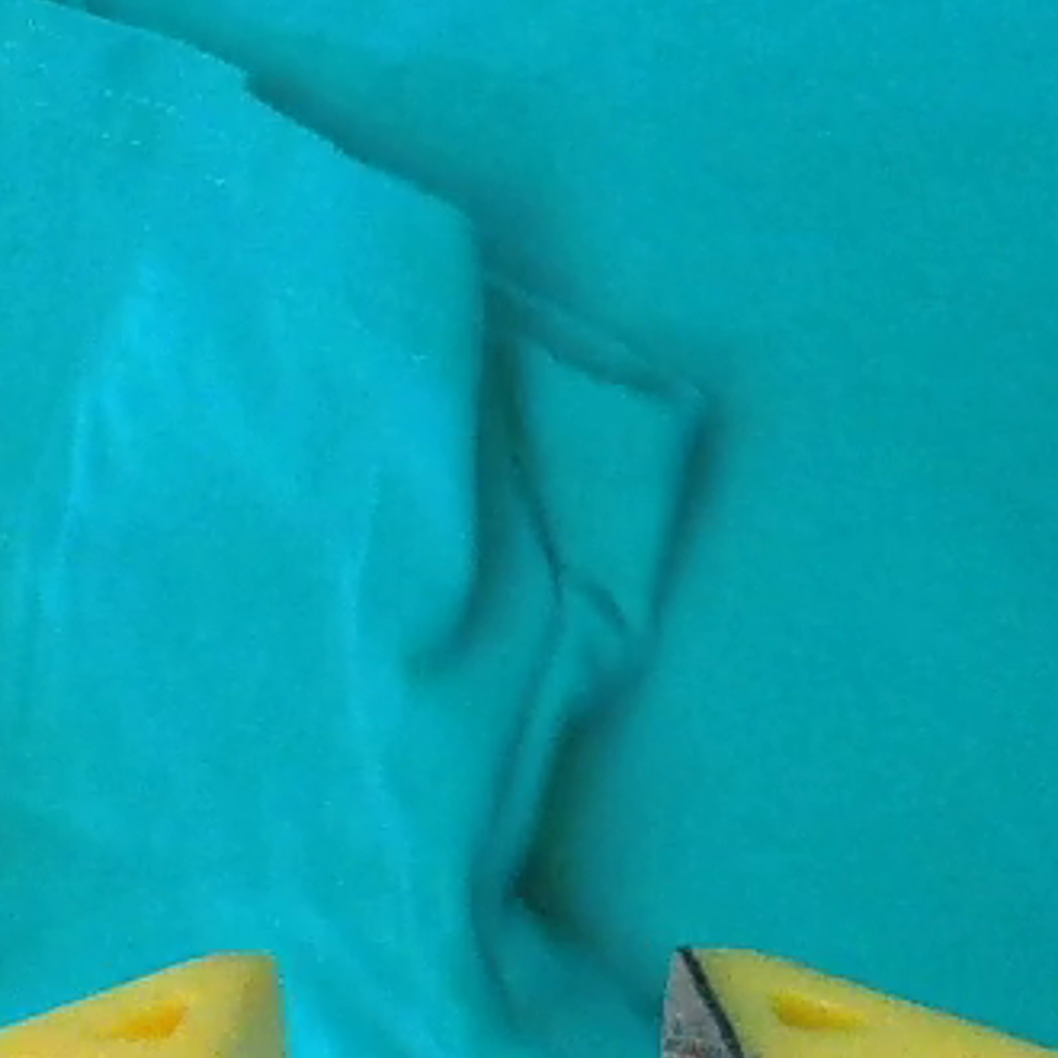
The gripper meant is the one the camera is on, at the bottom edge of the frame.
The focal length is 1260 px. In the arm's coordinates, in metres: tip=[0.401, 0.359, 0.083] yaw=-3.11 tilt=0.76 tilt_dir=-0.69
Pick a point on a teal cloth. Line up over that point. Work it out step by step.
Teal cloth: at (1008, 129)
Spot straight below the gripper: (794, 853)
Error right in the picture ≈ 0.025 m
Error up in the picture ≈ 0.076 m
Picture right, in the arm's axes = (cos(yaw), sin(yaw)) = (cos(-3.11), sin(-3.11)) = (-1.000, -0.032)
Picture up, in the arm's axes = (-sin(yaw), cos(yaw)) = (0.032, -1.000)
Move = error right · picture right + error up · picture up = 0.025 · (-1.000, -0.032) + 0.076 · (0.032, -1.000) = (-0.023, -0.077) m
Target = tip + move = (0.401, 0.359) + (-0.023, -0.077) = (0.378, 0.282) m
Distance to move = √((-0.023)² + (-0.077)²) = 0.080 m
Lined up already (within 0.02 m)? 0.080 ≥ 0.02, so no
